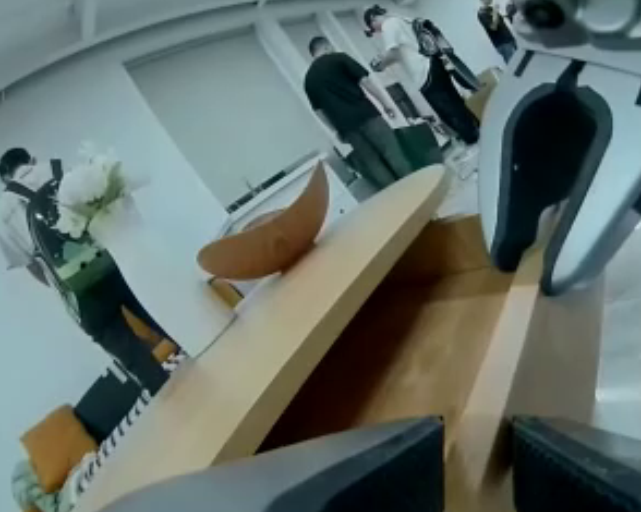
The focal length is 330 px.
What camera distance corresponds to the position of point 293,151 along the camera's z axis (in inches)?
131.48

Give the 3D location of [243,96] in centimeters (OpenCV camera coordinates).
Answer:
(-81.5, -149.1, 321.0)

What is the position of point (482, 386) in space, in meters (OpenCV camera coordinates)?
(0.055, 0.049, 0.104)

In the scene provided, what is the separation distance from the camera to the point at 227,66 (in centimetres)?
320.4

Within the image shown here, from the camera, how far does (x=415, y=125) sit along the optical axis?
323.7 centimetres

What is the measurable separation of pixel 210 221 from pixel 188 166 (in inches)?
18.65

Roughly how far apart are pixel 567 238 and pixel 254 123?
3.43 m

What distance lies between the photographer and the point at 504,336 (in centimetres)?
11.0

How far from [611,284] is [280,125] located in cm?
329.4

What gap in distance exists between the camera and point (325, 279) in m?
0.27

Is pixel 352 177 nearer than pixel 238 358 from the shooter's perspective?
No

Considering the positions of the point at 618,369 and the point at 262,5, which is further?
the point at 262,5

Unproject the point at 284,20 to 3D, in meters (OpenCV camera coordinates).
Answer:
(-0.628, -2.723, 3.655)

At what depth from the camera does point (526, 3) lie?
0.09 metres

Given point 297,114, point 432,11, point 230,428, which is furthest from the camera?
point 432,11

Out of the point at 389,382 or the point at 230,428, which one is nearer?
the point at 230,428

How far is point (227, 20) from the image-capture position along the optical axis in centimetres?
317.9

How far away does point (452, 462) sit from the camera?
0.09 m

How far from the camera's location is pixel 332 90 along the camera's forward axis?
7.911 feet

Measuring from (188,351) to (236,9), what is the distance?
392.8 centimetres

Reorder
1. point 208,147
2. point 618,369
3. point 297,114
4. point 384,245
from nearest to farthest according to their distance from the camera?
point 384,245
point 618,369
point 208,147
point 297,114

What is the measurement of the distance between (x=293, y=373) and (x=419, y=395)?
89mm

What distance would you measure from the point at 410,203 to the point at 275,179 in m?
3.00
